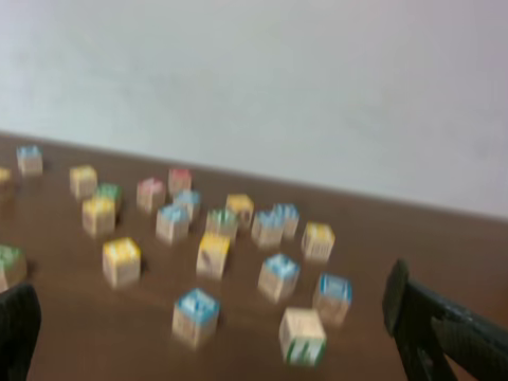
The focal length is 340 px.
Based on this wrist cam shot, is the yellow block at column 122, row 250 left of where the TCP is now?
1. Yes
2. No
1. Yes

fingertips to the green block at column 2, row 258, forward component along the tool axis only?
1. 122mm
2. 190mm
2. 190mm

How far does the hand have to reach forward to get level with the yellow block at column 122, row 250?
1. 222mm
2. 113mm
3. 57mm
1. 222mm

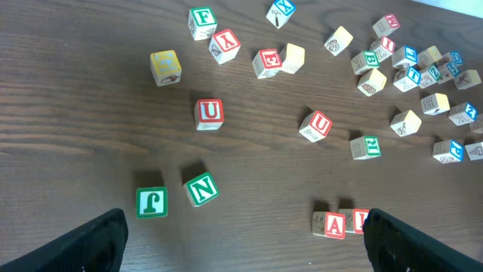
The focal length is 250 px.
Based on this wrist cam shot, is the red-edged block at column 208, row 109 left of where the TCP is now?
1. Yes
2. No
1. Yes

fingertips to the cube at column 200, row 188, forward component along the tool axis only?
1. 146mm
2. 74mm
1. 146mm

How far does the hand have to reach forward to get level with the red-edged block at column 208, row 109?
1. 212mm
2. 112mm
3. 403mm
1. 212mm

